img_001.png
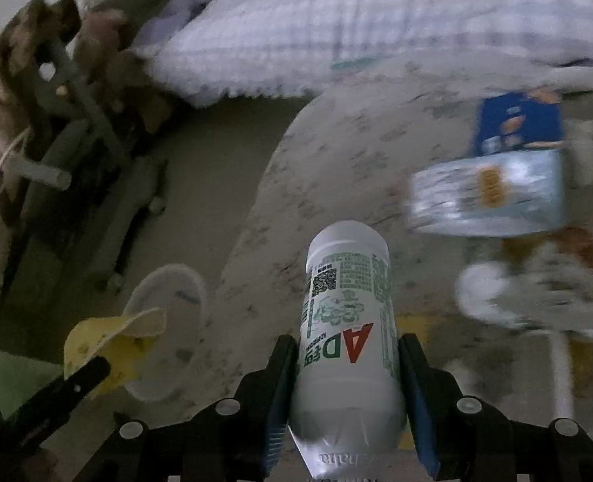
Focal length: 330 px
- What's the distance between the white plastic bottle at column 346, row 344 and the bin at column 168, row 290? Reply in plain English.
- Looks like 43.3 cm.
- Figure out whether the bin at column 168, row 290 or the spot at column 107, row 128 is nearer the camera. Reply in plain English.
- The bin at column 168, row 290 is the nearer one.
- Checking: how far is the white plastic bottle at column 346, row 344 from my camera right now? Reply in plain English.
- I'd estimate 9.8 cm.
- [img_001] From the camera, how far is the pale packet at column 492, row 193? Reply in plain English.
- Roughly 18.5 cm from the viewpoint.
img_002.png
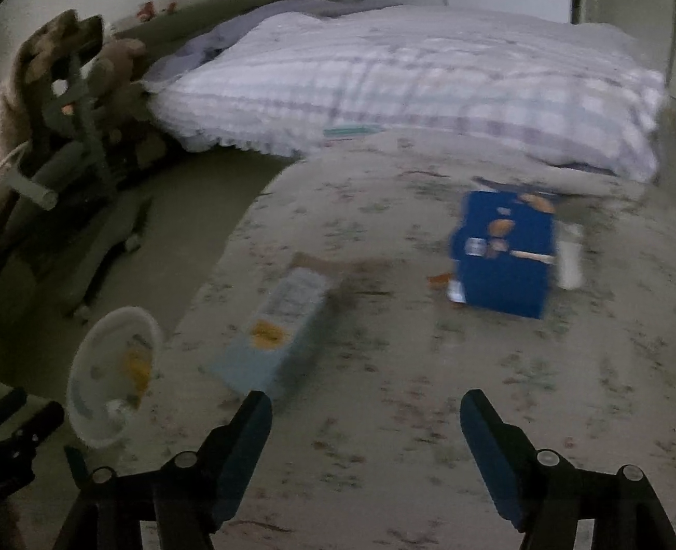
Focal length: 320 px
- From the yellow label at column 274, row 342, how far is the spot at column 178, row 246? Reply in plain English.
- I'd say 86.0 cm.
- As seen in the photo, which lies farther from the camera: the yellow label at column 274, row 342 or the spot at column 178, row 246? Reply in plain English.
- The spot at column 178, row 246.
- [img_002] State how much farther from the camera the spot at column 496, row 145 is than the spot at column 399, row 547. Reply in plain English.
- Around 12.8 cm, I think.
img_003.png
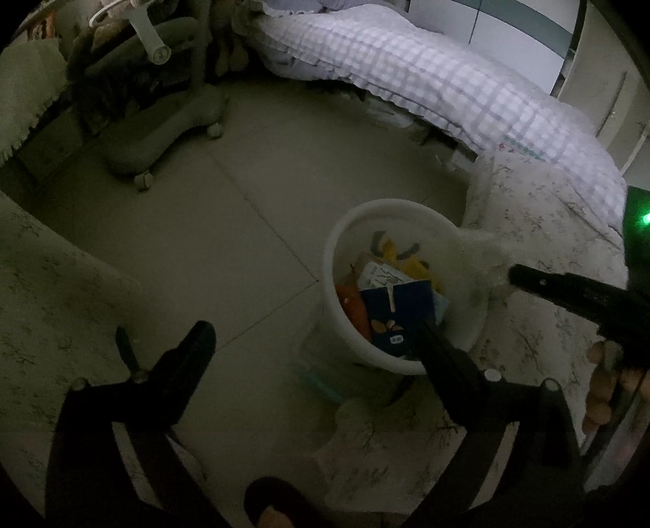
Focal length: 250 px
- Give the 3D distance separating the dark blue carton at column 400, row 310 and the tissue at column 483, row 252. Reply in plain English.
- Around 12.9 cm.
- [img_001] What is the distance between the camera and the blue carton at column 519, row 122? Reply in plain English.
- Estimated at 19.8 cm.
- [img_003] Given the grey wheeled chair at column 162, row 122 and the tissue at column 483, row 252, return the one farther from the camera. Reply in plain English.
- The grey wheeled chair is the more distant one.
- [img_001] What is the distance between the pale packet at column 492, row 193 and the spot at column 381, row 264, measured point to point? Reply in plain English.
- Around 11.4 cm.
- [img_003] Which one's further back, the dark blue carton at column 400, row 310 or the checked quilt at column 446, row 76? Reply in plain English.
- Probably the checked quilt.
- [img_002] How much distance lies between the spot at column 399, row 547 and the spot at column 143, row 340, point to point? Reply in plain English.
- Estimated: 42.9 cm.
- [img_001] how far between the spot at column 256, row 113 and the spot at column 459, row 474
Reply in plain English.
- approx 125.4 cm
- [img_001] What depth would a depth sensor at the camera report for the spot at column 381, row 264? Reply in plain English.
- 13.0 cm.
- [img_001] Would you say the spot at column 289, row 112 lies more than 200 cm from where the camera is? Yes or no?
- No.
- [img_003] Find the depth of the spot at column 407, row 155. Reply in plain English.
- 81.2 cm from the camera.
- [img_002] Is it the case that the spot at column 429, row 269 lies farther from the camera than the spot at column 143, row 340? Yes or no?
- No.
